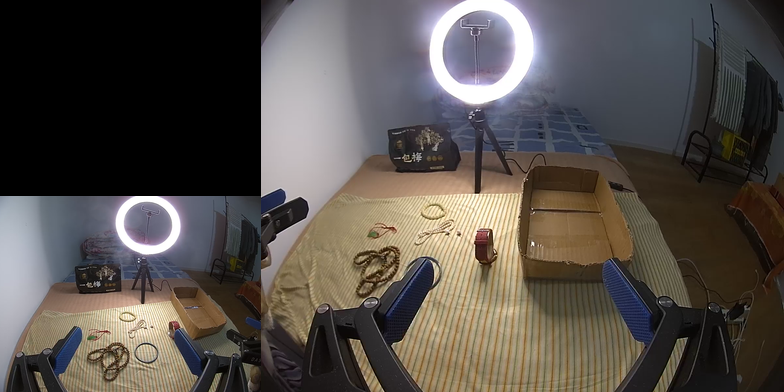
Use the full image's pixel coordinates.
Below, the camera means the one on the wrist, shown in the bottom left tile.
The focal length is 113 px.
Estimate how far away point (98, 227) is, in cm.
119.9
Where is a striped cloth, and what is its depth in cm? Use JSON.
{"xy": [145, 385], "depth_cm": 21.3}
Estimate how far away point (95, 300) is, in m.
0.517
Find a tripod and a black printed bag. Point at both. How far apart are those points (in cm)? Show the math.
Tripod: at (144, 283), depth ≈ 49.5 cm
Black printed bag: at (98, 278), depth ≈ 53.9 cm
Difference across the image ≈ 21.8 cm
Depth difference = 53.9 − 49.5 = 4.4 cm
Straight-line distance = √(difference across the image² + depth difference²) = √(21.8² + 4.4²) = 22.2 cm
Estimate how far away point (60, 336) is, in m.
0.326
